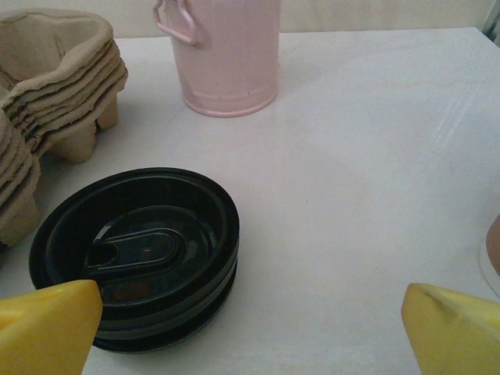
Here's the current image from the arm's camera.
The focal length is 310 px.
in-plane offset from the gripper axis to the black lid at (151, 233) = Left by 0.052 m / down by 0.020 m
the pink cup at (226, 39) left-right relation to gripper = Left
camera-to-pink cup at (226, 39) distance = 0.217 m
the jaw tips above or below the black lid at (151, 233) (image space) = Below
